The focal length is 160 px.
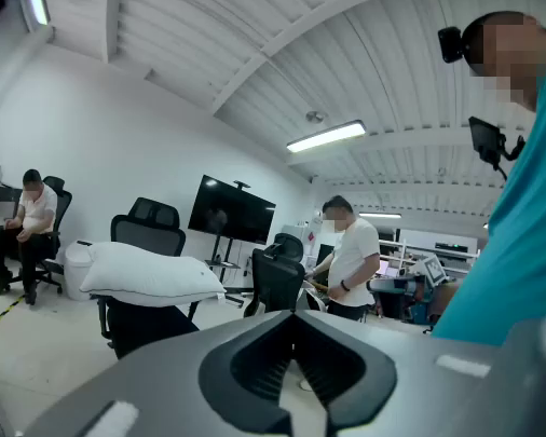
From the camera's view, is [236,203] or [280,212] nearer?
[236,203]

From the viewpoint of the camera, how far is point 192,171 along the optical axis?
7.523 ft

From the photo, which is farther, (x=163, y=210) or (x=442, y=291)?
(x=163, y=210)

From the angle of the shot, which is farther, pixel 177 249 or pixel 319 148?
pixel 319 148

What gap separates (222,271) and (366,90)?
9.882ft

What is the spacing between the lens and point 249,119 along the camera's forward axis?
2554 millimetres

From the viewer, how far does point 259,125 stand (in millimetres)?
2665

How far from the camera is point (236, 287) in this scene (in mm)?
2744

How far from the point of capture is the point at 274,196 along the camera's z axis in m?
3.27

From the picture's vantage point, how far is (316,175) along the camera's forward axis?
3889 mm

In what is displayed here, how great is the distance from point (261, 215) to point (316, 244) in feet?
5.11

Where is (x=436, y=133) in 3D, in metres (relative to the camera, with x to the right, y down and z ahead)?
(1.963, -1.141, 1.331)

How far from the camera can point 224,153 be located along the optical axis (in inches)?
101.90

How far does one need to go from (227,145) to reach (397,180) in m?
3.37

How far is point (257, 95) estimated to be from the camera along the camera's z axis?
2.02 m

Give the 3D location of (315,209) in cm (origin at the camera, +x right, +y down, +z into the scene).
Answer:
(100.6, -21.6, 379.3)

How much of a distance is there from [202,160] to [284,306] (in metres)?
2.30

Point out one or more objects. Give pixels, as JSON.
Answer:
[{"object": "cushion", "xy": [147, 274]}]
